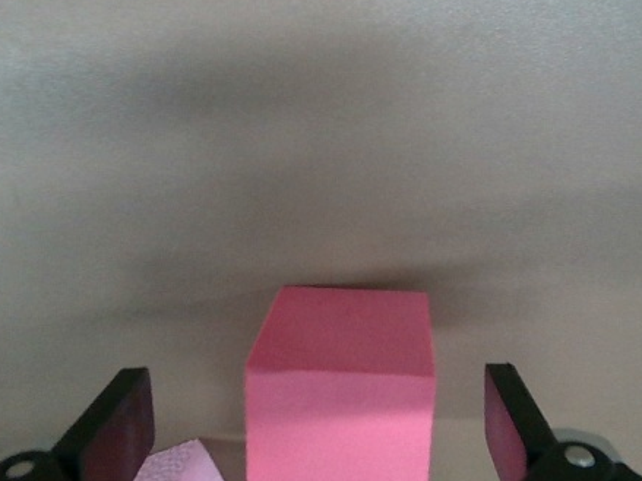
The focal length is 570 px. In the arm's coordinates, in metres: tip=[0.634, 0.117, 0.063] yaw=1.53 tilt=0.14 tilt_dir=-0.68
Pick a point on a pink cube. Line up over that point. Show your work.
Pink cube: pixel (341, 436)
Spot straight below the gripper: (327, 341)
Error right in the picture: about 0.005 m
Error up in the picture: about -0.025 m
Picture right, in the arm's axes = (cos(yaw), sin(yaw)) = (cos(1.53), sin(1.53)) = (0.041, 0.999)
Picture up, in the arm's axes = (-sin(yaw), cos(yaw)) = (-0.999, 0.041)
Move = error right * picture right + error up * picture up = 0.005 * (0.041, 0.999) + (-0.025) * (-0.999, 0.041) = (0.025, 0.004) m
New position = tip + move = (0.634, 0.117) + (0.025, 0.004) = (0.659, 0.121) m
Distance to move = sqrt(0.025^2 + 0.004^2) = 0.025 m
Lined up before moving (within 0.02 m)? 0.025 >= 0.02, so no
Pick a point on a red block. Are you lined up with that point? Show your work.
Red block: pixel (338, 399)
Spot straight below the gripper: (327, 341)
Error right in the picture: about 0.004 m
Error up in the picture: about -0.012 m
Picture right, in the arm's axes = (cos(yaw), sin(yaw)) = (cos(1.53), sin(1.53)) = (0.041, 0.999)
Picture up, in the arm's axes = (-sin(yaw), cos(yaw)) = (-0.999, 0.041)
Move = error right * picture right + error up * picture up = 0.004 * (0.041, 0.999) + (-0.012) * (-0.999, 0.041) = (0.012, 0.004) m
New position = tip + move = (0.634, 0.117) + (0.012, 0.004) = (0.646, 0.121) m
Distance to move = sqrt(0.012^2 + 0.004^2) = 0.013 m
Lined up (within 0.02 m)? 0.013 < 0.02, so yes
